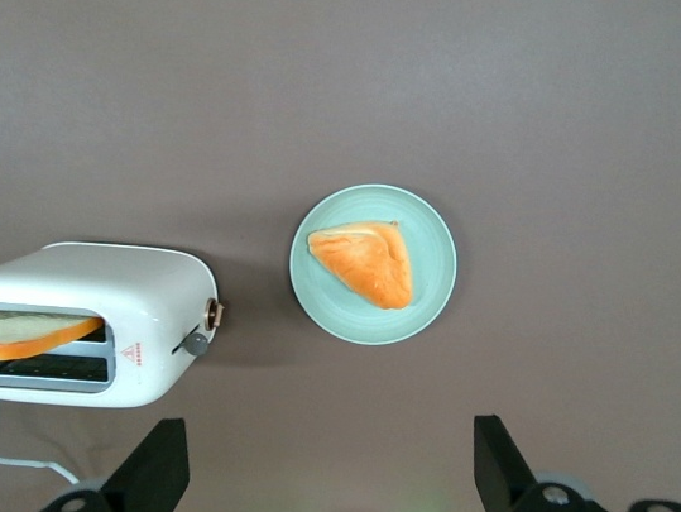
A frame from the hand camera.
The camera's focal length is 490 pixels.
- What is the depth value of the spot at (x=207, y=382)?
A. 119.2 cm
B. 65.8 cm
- B.
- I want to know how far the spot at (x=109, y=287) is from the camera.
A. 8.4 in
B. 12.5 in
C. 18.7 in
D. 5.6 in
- C.
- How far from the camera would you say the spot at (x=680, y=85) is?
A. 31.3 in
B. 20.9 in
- B.
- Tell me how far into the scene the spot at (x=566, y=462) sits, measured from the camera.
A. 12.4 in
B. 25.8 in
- B.
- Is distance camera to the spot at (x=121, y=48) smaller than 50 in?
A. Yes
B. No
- A.
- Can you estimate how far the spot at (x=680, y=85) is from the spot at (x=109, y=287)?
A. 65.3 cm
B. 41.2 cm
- A.
